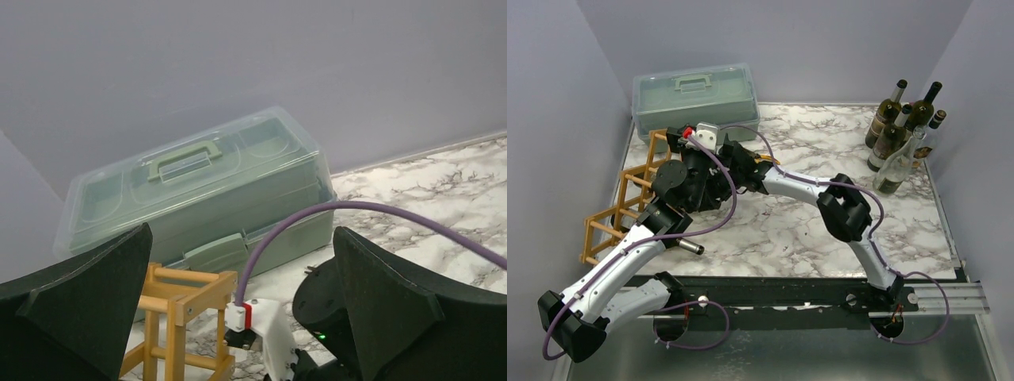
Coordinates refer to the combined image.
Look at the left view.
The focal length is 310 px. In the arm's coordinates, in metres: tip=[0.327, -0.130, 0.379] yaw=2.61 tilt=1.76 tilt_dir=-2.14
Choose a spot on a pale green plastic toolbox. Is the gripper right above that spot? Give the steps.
Pale green plastic toolbox: pixel (198, 191)
Spot straight below the gripper: (286, 371)
Error right in the picture: about -0.106 m
Error up in the picture: about 0.242 m
Picture right, in the arm's axes = (cos(yaw), sin(yaw)) = (cos(2.61), sin(2.61)) = (-0.862, 0.507)
Picture up, in the arm's axes = (-sin(yaw), cos(yaw)) = (-0.507, -0.862)
Move = error right * picture right + error up * picture up = -0.106 * (-0.862, 0.507) + 0.242 * (-0.507, -0.862) = (-0.031, -0.262) m
Target = tip + move = (0.327, -0.130) + (-0.031, -0.262) = (0.296, -0.392) m
Length of the move = sqrt((-0.031)^2 + (-0.262)^2) = 0.264 m
Lined up (within 0.02 m)? 0.264 >= 0.02, so no
